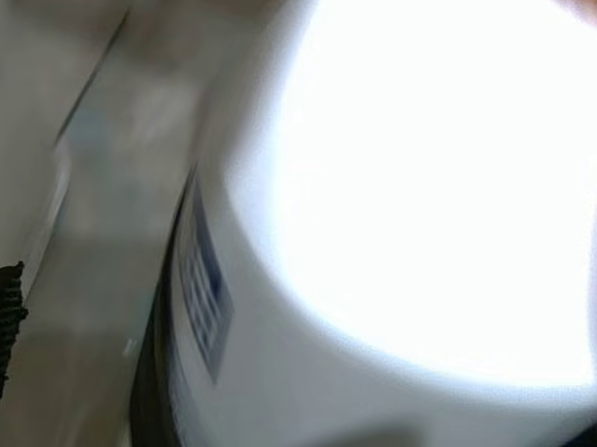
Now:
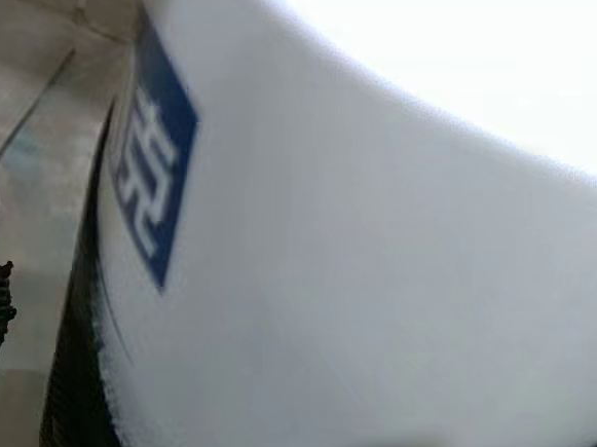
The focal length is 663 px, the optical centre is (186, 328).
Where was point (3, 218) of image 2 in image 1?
[73, 189]
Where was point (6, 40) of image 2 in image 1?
[64, 6]
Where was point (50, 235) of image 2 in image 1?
[116, 202]
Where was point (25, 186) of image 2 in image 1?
[90, 155]
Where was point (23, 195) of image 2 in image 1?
[89, 164]
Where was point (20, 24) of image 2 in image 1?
out of view
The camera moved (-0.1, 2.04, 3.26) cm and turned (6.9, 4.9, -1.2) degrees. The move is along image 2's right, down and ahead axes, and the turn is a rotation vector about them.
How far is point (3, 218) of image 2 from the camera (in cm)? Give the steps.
Match in image 1: (73, 189)
Lens distortion: small
Without the rotation = (73, 189) rotated by (-6.9, -4.9, 1.2) degrees = (18, 266)
Parallax in y = 266 − 218 = 48 px
Pixels from centre = 266 − 328 = -62 px
Depth = (focal length × move down − pixels from centre × move ahead) / parallax = (663 × 2.04 − (-62) × 3.26) / 48 = (1352.52 − (-202.12)) / 48 = 1554.64 / 48 = 32.4 cm
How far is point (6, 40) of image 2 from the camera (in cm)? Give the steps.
Match in image 1: (64, 6)
Lens distortion: small
Without the rotation = (64, 6) rotated by (-6.9, -4.9, 1.2) degrees = (18, 92)
Parallax in y = 92 − 40 = 52 px
Pixels from centre = 92 − 328 = -236 px
Depth = (focal length × move down − pixels from centre × move ahead) / parallax = (663 × 2.04 − (-236) × 3.26) / 52 = (1352.52 − (-769.36)) / 52 = 2121.88 / 52 = 40.8 cm
